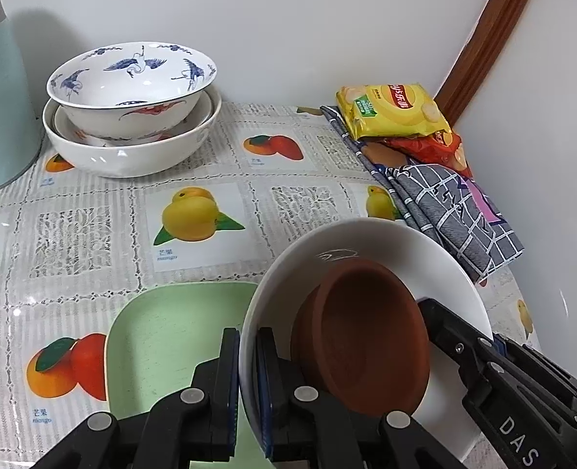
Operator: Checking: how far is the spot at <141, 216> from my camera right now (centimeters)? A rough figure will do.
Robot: 25 cm.
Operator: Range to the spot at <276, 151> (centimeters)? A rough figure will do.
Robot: About 38 cm.
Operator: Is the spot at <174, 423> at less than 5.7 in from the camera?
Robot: Yes.
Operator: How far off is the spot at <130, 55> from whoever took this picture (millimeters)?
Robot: It's roughly 287 mm from the lens.
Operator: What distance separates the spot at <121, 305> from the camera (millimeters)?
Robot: Roughly 202 mm from the viewpoint.
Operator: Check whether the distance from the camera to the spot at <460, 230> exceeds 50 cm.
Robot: No.
